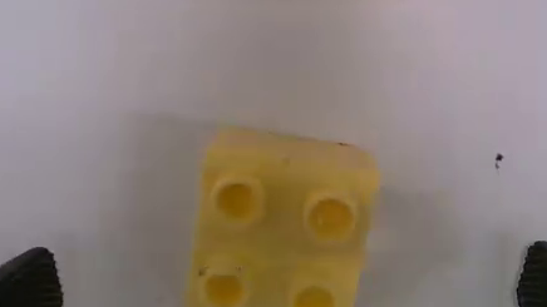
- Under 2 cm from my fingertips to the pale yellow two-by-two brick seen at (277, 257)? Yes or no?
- Yes
